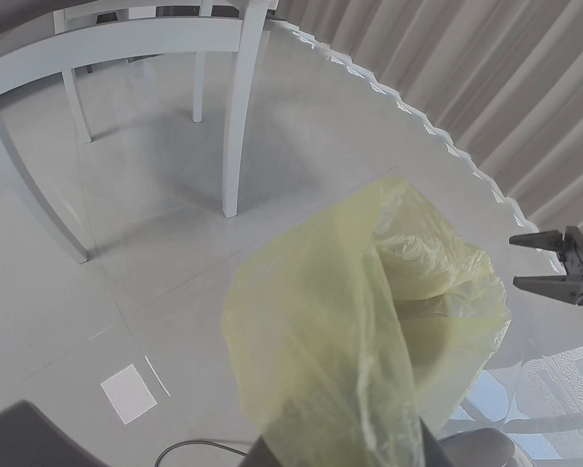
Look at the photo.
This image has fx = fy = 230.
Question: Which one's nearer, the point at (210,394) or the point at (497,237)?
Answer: the point at (210,394)

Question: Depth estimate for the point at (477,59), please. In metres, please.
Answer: ~0.73 m

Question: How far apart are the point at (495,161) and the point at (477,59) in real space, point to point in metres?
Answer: ~0.55 m

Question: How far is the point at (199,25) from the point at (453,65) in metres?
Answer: ~1.33 m

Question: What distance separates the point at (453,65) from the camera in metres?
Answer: ~0.86 m

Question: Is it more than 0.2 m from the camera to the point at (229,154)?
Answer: yes

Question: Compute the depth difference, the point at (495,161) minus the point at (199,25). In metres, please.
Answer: ~0.71 m

